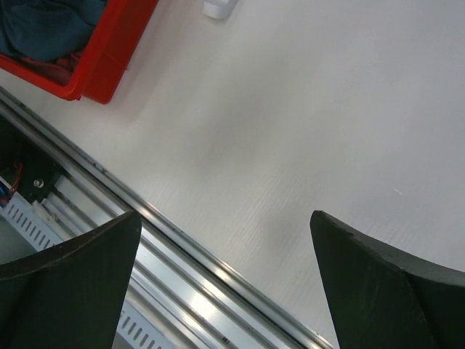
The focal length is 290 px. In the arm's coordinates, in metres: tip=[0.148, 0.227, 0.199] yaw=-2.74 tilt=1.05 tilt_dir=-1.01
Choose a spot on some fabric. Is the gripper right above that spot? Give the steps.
Fabric: pixel (42, 30)
Going straight down, the gripper lands at: (270, 219)
Error right in the picture ≈ -0.259 m
Error up in the picture ≈ 0.222 m
Picture right, in the arm's axes = (cos(yaw), sin(yaw)) = (cos(-2.74), sin(-2.74)) = (-0.920, -0.391)
Picture up, in the arm's axes = (-sin(yaw), cos(yaw)) = (0.391, -0.920)
Move = error right × picture right + error up × picture up = -0.259 × (-0.920, -0.391) + 0.222 × (0.391, -0.920) = (0.325, -0.103) m
Target = tip + move = (0.148, 0.227) + (0.325, -0.103) = (0.473, 0.124) m
Length of the move = √(0.325² + (-0.103)²) = 0.341 m
Lined up (within 0.02 m)? 0.341 ≥ 0.02, so no
